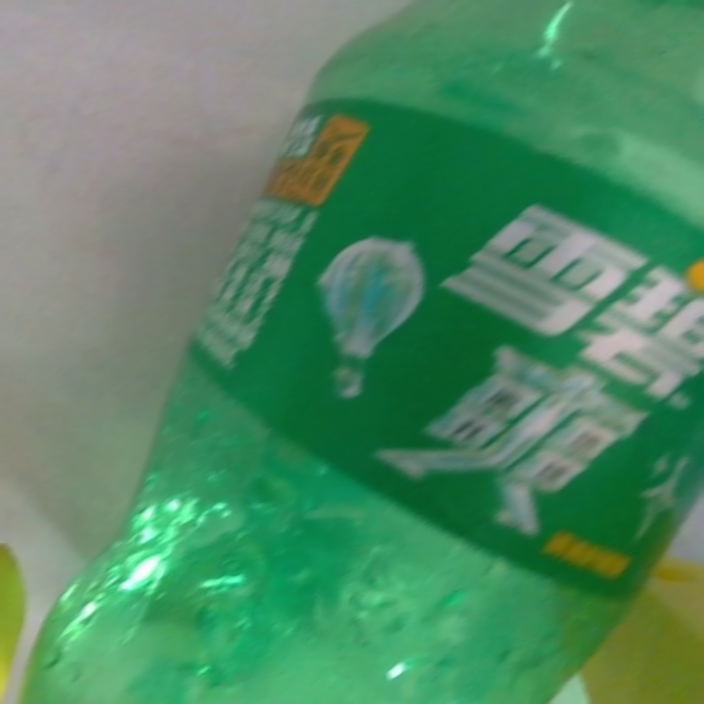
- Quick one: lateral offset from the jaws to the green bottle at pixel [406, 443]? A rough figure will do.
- 1cm right
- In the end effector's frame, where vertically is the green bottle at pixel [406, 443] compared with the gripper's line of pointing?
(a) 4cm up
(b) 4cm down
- (a) 4cm up
